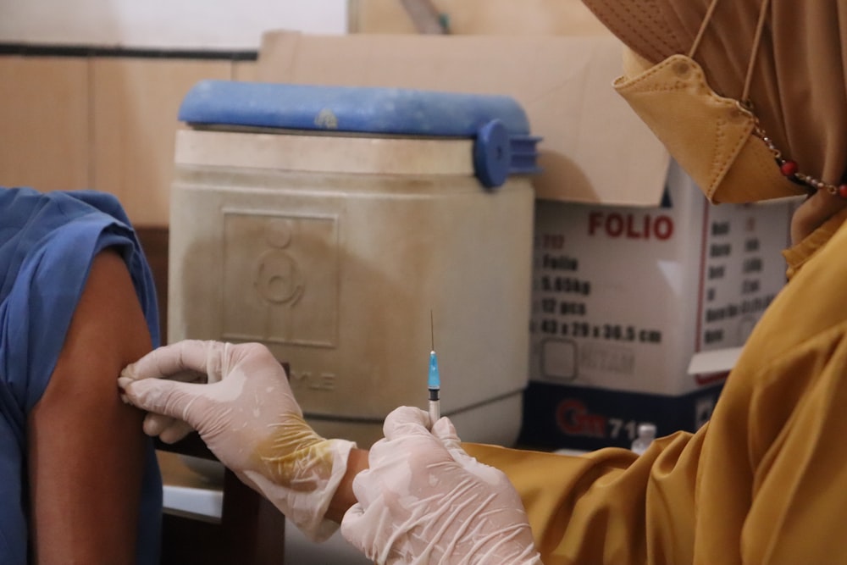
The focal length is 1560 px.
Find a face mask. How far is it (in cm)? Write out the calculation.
Location: (705, 133)
Edges: (643, 72), (777, 197)
Size in pixels = sqrt((777 - 643)**2 + (197 - 72)**2) = 183 px
Physical size ~ 11.9 cm
Depth = focal length * physical size / size in pixels = 1560 * 11.9 / 183 = 101.4 cm
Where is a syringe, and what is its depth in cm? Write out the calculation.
Location: (434, 380)
Edges: (430, 310), (434, 424)
Size in pixels = sqrt((434 - 430)**2 + (424 - 310)**2) = 114 px
Physical size ~ 8.2 cm
Depth = focal length * physical size / size in pixels = 1560 * 8.2 / 114 = 112.2 cm
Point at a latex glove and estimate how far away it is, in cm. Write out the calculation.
Location: (243, 422)
Edges: (153, 351), (336, 525)
Size in pixels = sqrt((336 - 153)**2 + (525 - 351)**2) = 253 px
Physical size ~ 18.8 cm
Depth = focal length * physical size / size in pixels = 1560 * 18.8 / 253 = 115.9 cm
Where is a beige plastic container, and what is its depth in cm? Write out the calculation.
Location: (358, 272)
Edges: (173, 188), (528, 348)
Size in pixels = sqrt((528 - 173)**2 + (348 - 188)**2) = 389 px
Physical size ~ 34.4 cm
Depth = focal length * physical size / size in pixels = 1560 * 34.4 / 389 = 138.0 cm
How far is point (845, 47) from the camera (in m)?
0.936
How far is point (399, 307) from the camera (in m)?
1.364
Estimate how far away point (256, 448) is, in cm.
114.8
